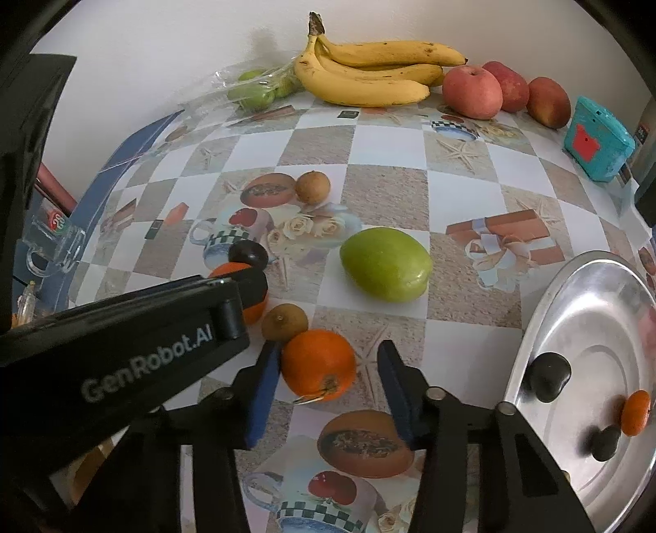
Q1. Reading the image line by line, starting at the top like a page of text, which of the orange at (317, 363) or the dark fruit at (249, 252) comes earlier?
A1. the dark fruit

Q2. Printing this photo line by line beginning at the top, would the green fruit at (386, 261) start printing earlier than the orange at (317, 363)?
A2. yes

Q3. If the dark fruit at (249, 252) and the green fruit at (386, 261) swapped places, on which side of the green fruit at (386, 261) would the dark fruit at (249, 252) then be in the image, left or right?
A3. right

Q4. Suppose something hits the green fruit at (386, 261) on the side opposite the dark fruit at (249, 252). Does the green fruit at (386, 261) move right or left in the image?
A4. left

